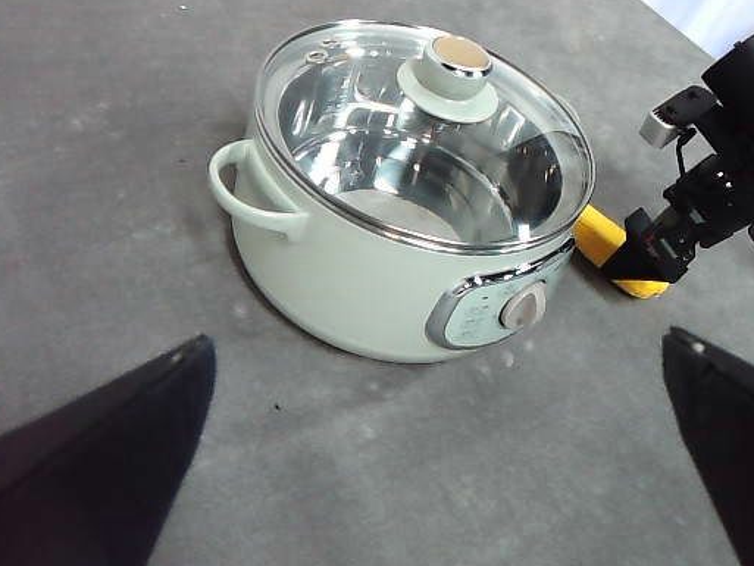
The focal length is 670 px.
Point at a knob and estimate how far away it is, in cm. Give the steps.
Position in the image: (525, 306)
Endpoints: (502, 321), (546, 295)
Apparent size = sqrt((546 - 502)**2 + (321 - 295)**2) = 51 px
Real size ~ 3.3 cm
Distance = focal length * real size / apparent size = 670 * 3.3 / 51 = 43.4 cm
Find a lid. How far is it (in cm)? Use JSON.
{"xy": [404, 125], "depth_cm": 53.0}
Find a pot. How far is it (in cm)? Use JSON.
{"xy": [407, 199], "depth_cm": 57.6}
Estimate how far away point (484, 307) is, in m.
0.415
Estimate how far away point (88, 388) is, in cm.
40.2
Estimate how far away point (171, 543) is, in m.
0.358
